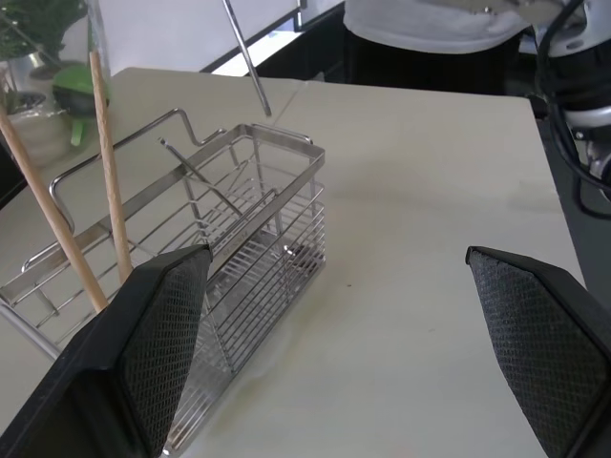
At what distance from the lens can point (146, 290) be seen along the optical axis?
69 millimetres

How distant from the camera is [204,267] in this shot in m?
0.098

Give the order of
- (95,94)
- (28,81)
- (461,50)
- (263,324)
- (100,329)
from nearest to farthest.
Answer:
1. (100,329)
2. (95,94)
3. (263,324)
4. (28,81)
5. (461,50)

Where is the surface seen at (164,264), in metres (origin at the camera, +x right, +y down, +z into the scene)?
(-0.029, 0.007, 0.079)

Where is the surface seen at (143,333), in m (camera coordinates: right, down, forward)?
(-0.027, 0.017, 0.063)

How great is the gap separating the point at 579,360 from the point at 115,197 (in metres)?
0.221

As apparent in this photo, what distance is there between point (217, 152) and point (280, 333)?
156mm

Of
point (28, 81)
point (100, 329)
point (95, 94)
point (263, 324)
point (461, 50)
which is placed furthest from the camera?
point (461, 50)

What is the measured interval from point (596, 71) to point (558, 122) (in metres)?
0.043

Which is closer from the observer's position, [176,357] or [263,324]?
[176,357]

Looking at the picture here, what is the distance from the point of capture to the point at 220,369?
0.943 feet

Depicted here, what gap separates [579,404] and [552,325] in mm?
13

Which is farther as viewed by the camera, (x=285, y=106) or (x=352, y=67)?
(x=352, y=67)

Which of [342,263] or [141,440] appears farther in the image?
[342,263]

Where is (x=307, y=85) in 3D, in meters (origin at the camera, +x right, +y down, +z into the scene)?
(0.006, -0.259, 0.671)

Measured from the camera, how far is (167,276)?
0.075 meters

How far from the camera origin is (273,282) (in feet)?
1.098

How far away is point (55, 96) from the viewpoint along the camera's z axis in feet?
1.616

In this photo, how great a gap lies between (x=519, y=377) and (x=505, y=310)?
0.014 m

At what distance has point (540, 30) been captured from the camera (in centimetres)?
26.9

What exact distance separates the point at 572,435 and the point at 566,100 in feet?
0.993

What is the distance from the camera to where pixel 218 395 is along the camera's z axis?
0.922ft

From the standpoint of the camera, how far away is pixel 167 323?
0.238 ft
